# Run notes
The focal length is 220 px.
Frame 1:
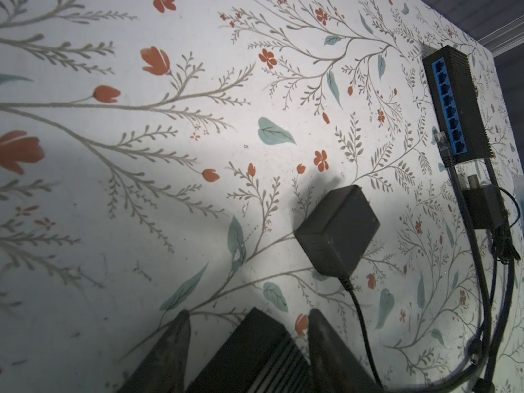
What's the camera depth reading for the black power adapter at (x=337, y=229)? 13.6 cm
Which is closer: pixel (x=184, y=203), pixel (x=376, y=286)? pixel (x=184, y=203)
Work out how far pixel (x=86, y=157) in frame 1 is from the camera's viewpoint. 9.4 cm
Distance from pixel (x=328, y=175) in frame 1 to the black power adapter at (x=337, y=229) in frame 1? 5.5 cm
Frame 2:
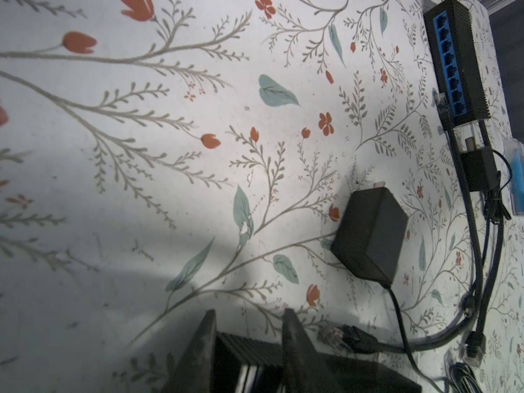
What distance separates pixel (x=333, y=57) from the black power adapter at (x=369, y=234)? 13.0 cm
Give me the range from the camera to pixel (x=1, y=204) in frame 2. 6.6 cm
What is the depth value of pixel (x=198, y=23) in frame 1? 13.5 cm
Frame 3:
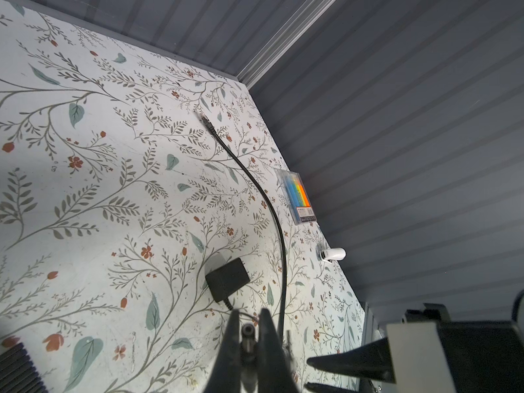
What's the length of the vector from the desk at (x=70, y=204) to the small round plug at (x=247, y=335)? 21.6 cm
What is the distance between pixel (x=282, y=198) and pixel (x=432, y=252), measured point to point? 38.7 cm
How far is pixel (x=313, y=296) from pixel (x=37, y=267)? 43.9 cm
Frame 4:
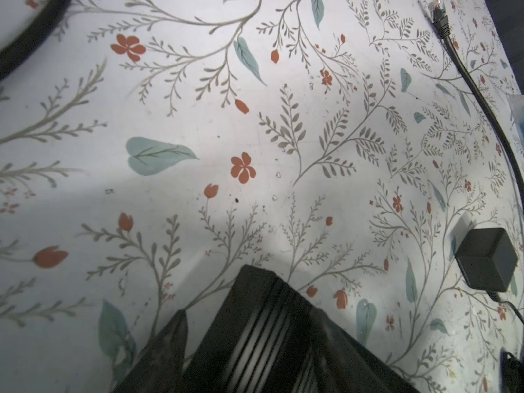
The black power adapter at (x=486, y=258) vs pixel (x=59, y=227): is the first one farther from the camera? yep
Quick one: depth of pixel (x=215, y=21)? 13.7 cm
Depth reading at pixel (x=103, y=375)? 8.2 cm
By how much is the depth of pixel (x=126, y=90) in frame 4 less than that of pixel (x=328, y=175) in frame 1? 7.4 cm
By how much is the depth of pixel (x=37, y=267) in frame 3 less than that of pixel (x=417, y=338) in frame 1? 4.2 cm
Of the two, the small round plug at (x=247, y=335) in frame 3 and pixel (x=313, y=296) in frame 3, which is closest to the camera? the small round plug at (x=247, y=335) in frame 3
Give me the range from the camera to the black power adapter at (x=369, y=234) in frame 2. 13.7 cm
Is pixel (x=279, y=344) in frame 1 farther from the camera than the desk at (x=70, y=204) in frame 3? nope
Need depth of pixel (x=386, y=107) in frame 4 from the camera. 21.2 cm
